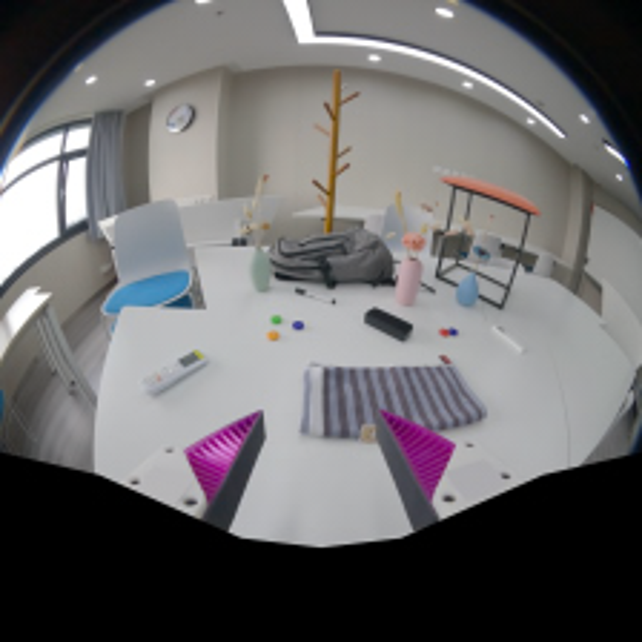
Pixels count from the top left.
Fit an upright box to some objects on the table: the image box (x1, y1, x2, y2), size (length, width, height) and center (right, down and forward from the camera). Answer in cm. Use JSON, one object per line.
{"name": "striped cloth", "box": [301, 364, 487, 439], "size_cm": [35.6, 16.2, 1.9], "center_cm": [14.6, 14.8, 45.0]}

